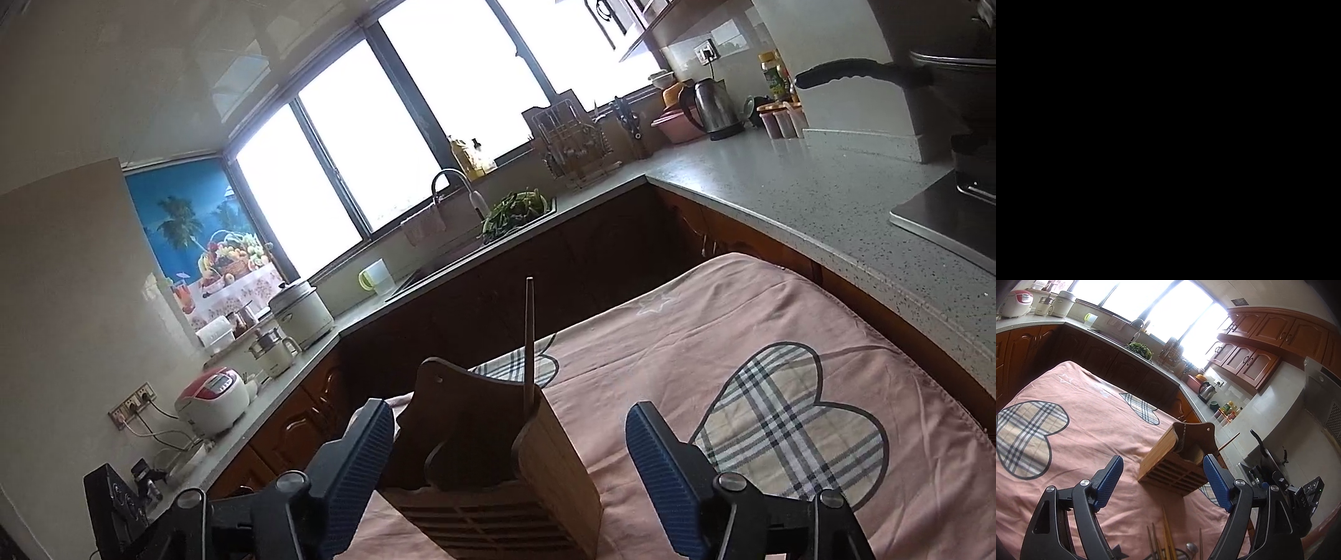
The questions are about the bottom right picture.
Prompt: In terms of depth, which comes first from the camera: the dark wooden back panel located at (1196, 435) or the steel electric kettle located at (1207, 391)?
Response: the dark wooden back panel

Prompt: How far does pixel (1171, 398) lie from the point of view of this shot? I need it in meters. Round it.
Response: 1.41 m

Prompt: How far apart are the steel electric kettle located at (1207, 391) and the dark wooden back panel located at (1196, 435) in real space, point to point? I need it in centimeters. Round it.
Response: 138 cm

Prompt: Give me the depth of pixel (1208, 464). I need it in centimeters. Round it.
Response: 10 cm

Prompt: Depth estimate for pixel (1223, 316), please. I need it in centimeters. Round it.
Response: 149 cm

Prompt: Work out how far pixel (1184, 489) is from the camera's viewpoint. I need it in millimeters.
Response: 295 mm

